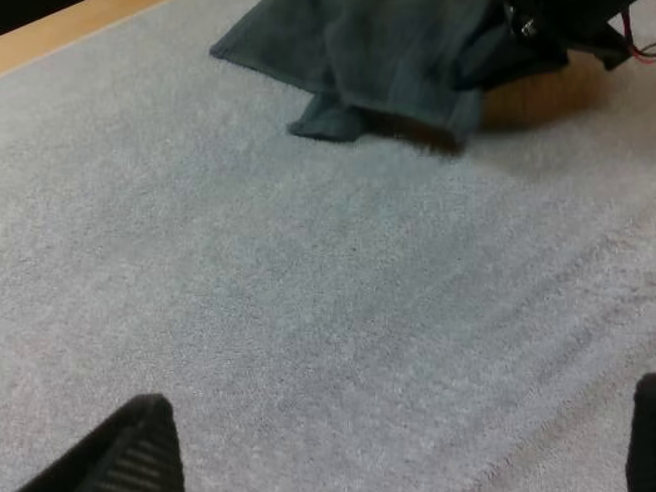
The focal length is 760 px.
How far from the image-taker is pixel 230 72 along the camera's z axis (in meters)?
0.614

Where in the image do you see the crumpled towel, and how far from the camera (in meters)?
(366,30), 0.582 meters

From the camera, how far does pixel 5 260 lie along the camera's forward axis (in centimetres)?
49.8

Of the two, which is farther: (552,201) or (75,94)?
(75,94)

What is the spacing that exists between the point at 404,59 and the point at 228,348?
0.816ft

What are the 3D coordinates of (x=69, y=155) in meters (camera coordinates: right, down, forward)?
(-0.183, -0.065, 0.558)

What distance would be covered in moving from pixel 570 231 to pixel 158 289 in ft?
0.877

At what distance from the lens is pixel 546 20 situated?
47.5 cm

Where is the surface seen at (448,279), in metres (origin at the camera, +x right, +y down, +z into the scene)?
(0.076, 0.021, 0.476)

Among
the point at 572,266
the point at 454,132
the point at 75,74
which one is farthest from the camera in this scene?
the point at 75,74

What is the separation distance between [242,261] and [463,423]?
0.173m

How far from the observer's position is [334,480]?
0.397m

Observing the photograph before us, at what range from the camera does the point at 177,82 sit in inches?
23.91

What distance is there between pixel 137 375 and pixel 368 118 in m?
0.254

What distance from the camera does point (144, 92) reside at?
1.969 feet

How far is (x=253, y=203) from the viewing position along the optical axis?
20.57 inches

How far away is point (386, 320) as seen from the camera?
458 millimetres

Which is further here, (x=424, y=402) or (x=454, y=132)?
(x=454, y=132)
